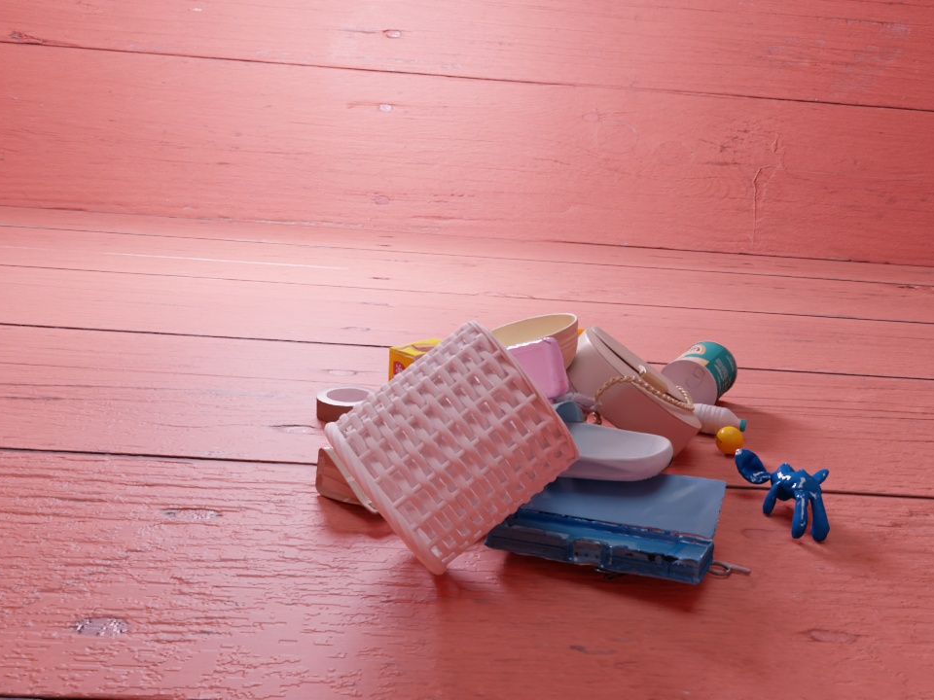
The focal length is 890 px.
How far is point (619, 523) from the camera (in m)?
0.945
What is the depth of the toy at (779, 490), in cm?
111.3
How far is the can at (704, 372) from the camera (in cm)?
147.8
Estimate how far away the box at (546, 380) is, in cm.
114.9
